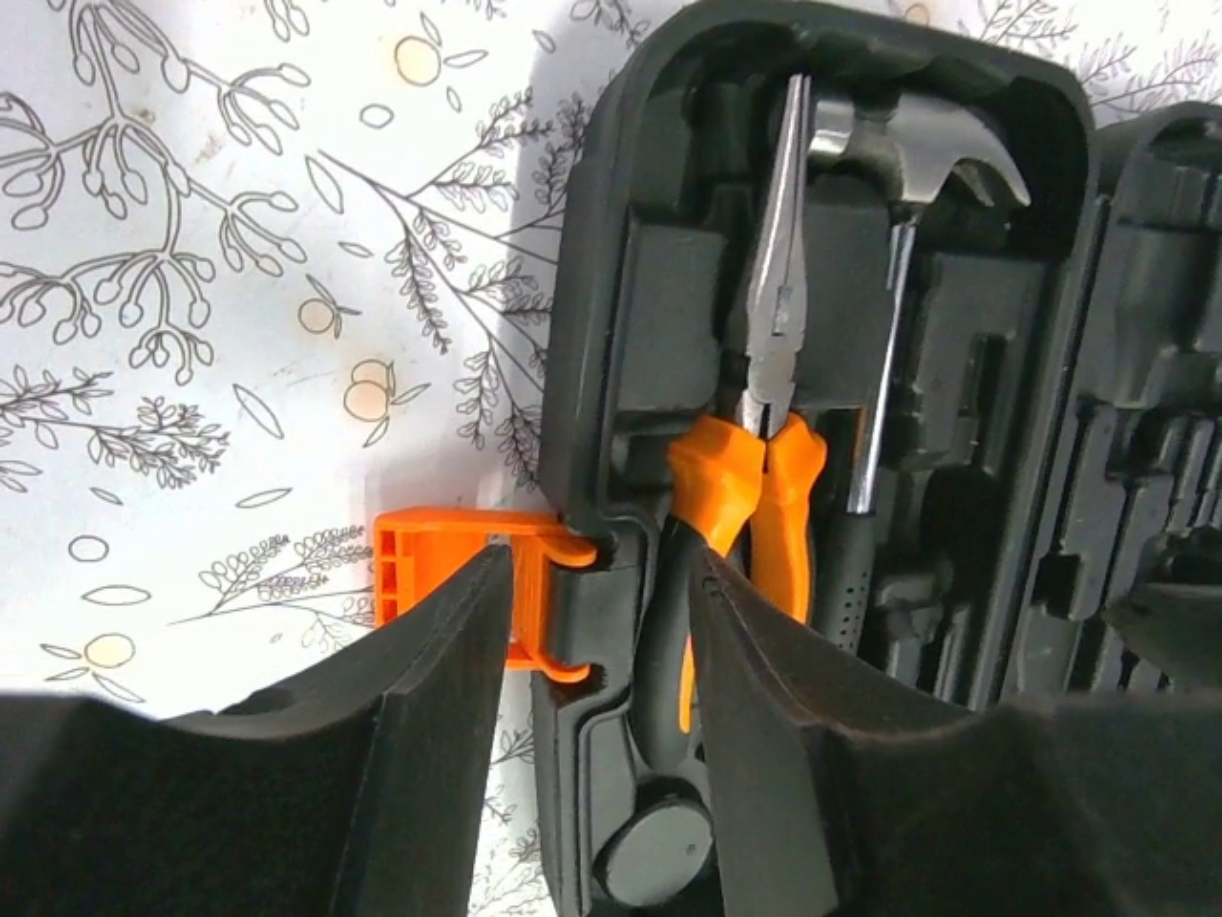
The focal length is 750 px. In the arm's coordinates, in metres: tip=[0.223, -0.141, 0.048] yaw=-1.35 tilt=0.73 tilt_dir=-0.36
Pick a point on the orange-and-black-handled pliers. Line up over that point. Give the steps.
Orange-and-black-handled pliers: pixel (739, 469)
Going straight down, the gripper lands at: (576, 544)
Offset right in the picture: about 0.036 m
Offset up in the picture: about 0.013 m
Picture right, in the arm's axes = (cos(yaw), sin(yaw)) = (cos(-1.35), sin(-1.35)) = (0.219, -0.976)
Picture up, in the arm's axes = (-sin(yaw), cos(yaw)) = (0.976, 0.219)
Move = offset right * picture right + offset up * picture up = 0.036 * (0.219, -0.976) + 0.013 * (0.976, 0.219) = (0.021, -0.032) m
Goal = tip + move = (0.223, -0.141) + (0.021, -0.032) = (0.244, -0.173) m
Length of the move = sqrt(0.021^2 + (-0.032)^2) = 0.038 m
Lined up before moving (within 0.02 m)? 0.038 >= 0.02, so no
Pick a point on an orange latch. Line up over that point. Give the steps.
Orange latch: pixel (422, 545)
Going straight down, the gripper lands at: (576, 544)
Offset right in the picture: about -0.028 m
Offset up in the picture: about -0.003 m
Picture right, in the arm's axes = (cos(yaw), sin(yaw)) = (cos(-1.35), sin(-1.35)) = (0.219, -0.976)
Picture up, in the arm's axes = (-sin(yaw), cos(yaw)) = (0.976, 0.219)
Move = offset right * picture right + offset up * picture up = -0.028 * (0.219, -0.976) + (-0.003) * (0.976, 0.219) = (-0.009, 0.027) m
Goal = tip + move = (0.223, -0.141) + (-0.009, 0.027) = (0.214, -0.114) m
Length of the move = sqrt((-0.009)^2 + 0.027^2) = 0.028 m
Lined up before moving (within 0.02 m)? 0.028 >= 0.02, so no
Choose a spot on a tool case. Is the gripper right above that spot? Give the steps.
Tool case: pixel (1051, 476)
Going straight down, the gripper lands at: (576, 544)
Offset right in the picture: about 0.160 m
Offset up in the picture: about -0.006 m (measured in the arm's xy plane; from this camera angle, the point appears above the landing spot)
Picture right, in the arm's axes = (cos(yaw), sin(yaw)) = (cos(-1.35), sin(-1.35)) = (0.219, -0.976)
Picture up, in the arm's axes = (-sin(yaw), cos(yaw)) = (0.976, 0.219)
Move = offset right * picture right + offset up * picture up = 0.160 * (0.219, -0.976) + (-0.006) * (0.976, 0.219) = (0.029, -0.157) m
Goal = tip + move = (0.223, -0.141) + (0.029, -0.157) = (0.252, -0.298) m
Length of the move = sqrt(0.029^2 + (-0.157)^2) = 0.160 m
Lined up (within 0.02 m)? 0.160 >= 0.02, so no
